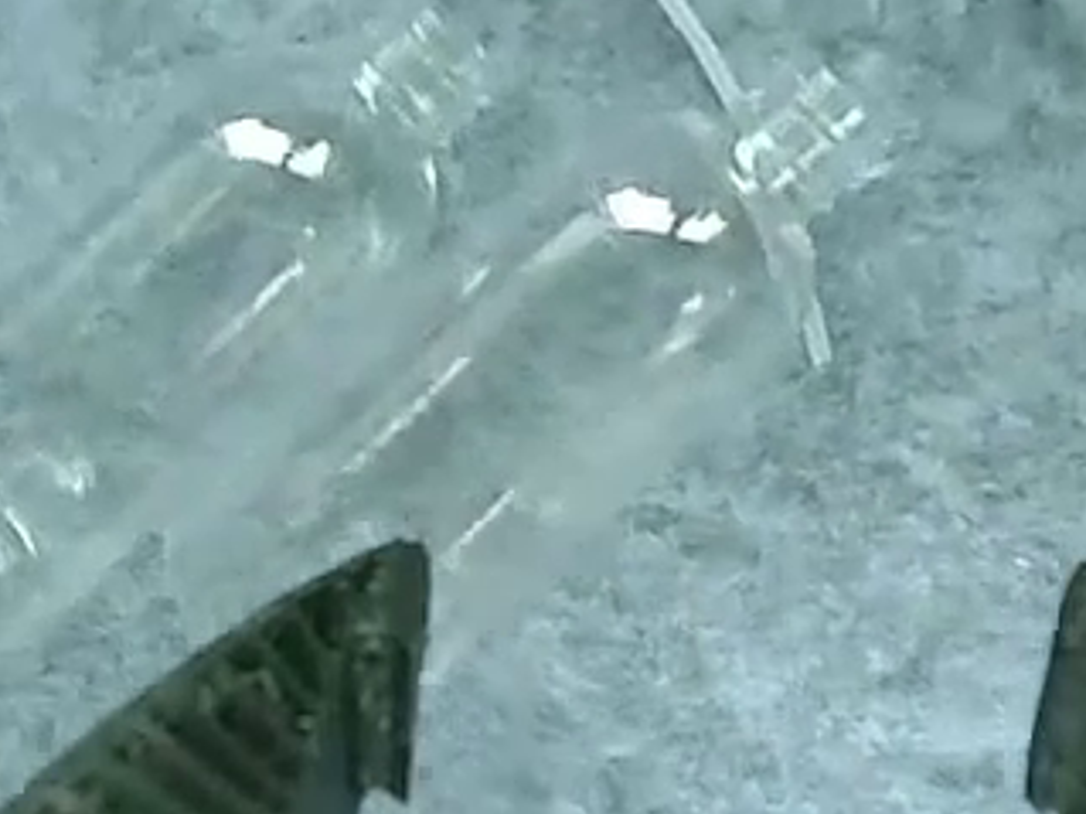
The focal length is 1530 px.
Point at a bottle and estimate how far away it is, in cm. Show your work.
Pixel: (100, 403)
Endpoints: (74, 228), (258, 439)
Apparent size = √((258 - 74)² + (439 - 228)²) = 280 px
True size ≈ 4.4 cm
Distance from the camera = focal length · true size / apparent size = 1530 · 4.4 / 280 = 24.0 cm
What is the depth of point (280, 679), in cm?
11.2
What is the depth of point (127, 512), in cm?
24.4
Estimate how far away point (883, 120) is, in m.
0.217
